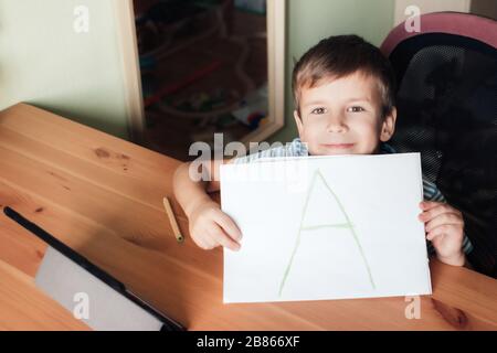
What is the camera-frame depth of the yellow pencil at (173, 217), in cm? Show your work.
Edges: (164, 197), (181, 242)
Physical size parallel to the image plane ≈ 7.3 cm
Size in the image = √((181 − 164)² + (242 − 197)²) = 48 px
Focal length ≈ 590 px
Distance from the camera = focal length × physical size ÷ size in the image = 590 × 7.3 ÷ 48 = 89.7 cm
